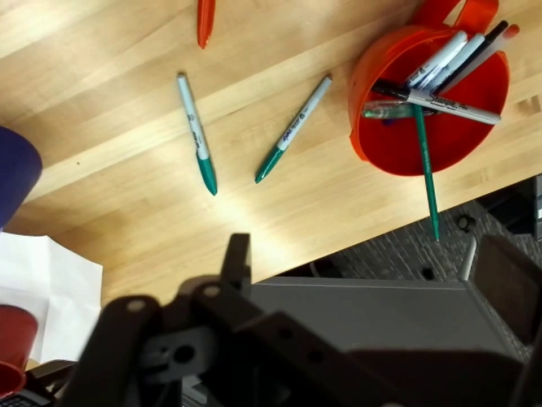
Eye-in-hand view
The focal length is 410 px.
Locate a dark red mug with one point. (4, 336)
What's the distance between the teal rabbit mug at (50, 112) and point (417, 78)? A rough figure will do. no teal rabbit mug visible
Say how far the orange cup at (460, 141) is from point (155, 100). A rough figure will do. 294 millimeters
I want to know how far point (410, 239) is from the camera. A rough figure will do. 1898 millimeters
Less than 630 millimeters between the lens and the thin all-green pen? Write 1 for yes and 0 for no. 1
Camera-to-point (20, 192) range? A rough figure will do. 384 millimeters
